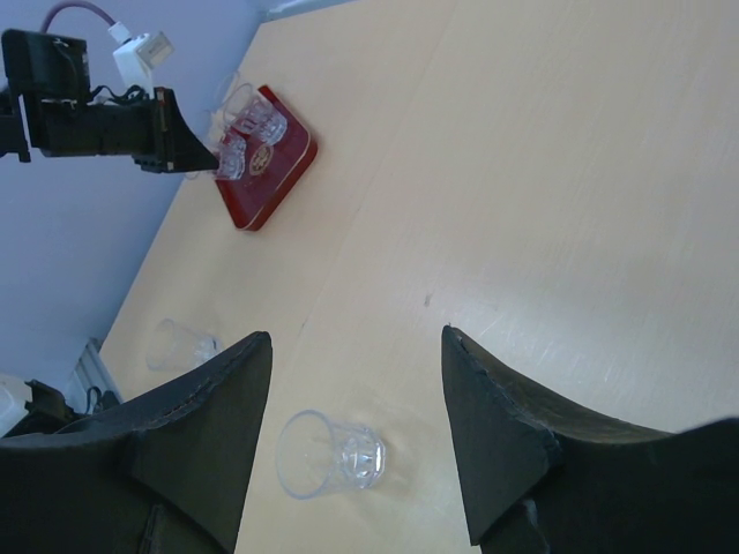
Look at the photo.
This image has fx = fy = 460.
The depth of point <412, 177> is 0.467 m.
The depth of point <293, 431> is 0.457 m.
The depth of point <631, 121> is 0.337 m.
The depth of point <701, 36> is 0.325 m.
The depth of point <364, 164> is 0.525 m.
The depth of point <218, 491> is 0.097 m.
